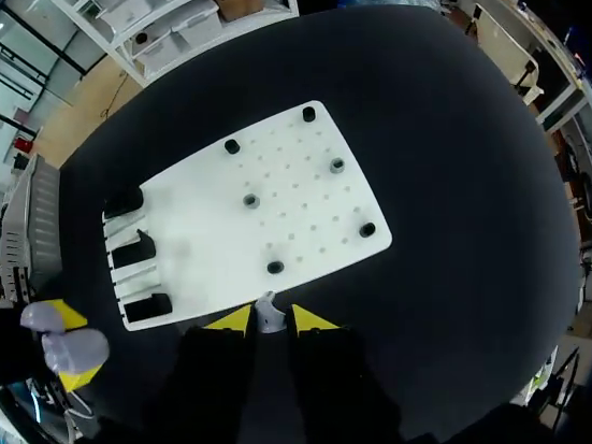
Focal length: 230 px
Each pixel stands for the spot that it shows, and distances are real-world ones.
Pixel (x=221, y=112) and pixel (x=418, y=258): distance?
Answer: 9.8in
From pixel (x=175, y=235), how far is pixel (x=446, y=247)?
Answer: 10.2in
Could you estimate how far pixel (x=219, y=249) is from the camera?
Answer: 7.6in
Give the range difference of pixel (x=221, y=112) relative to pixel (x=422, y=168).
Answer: 1.2in
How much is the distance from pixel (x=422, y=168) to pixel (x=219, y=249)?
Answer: 8.1in
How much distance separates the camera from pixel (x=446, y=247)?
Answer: 7.0in
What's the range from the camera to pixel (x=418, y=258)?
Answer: 7.1in
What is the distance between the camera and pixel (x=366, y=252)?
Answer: 7.1in
